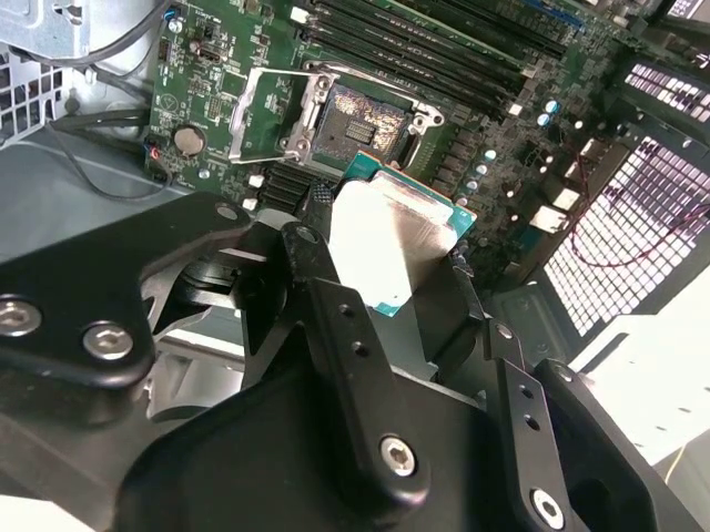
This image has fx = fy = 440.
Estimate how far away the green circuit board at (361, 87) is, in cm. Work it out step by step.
True size ≈ 27.9 cm
Endpoints: (172, 24), (567, 156)
Apparent size = √((567 - 172)² + (156 - 24)²) = 416 px
Distance = focal length · true size / apparent size = 440 · 27.9 / 416 = 29.5 cm
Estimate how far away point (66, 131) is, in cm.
32.2
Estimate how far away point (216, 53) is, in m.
0.276
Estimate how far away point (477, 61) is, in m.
0.282
